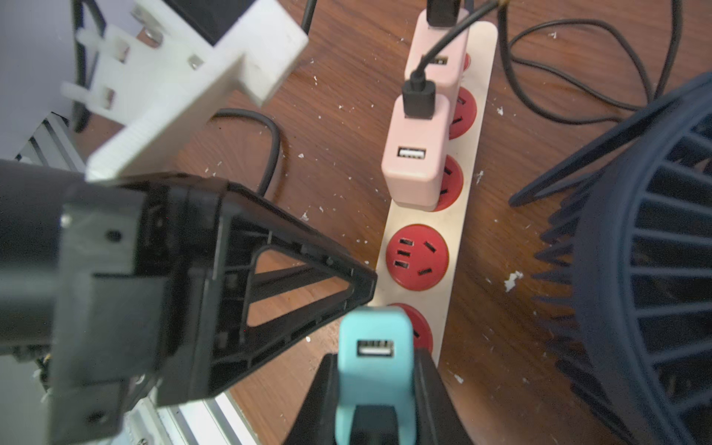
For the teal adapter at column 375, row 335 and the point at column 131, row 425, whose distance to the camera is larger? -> The point at column 131, row 425 sits farther back.
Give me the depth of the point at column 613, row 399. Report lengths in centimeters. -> Looks like 7 centimeters.
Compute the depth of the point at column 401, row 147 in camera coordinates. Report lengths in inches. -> About 4 inches from the camera.
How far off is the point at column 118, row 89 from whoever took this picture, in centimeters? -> 9 centimeters, roughly.
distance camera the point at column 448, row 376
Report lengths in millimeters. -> Somewhere near 153 millimeters.
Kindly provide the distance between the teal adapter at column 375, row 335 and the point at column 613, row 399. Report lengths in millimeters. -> Somewhere around 66 millimeters.
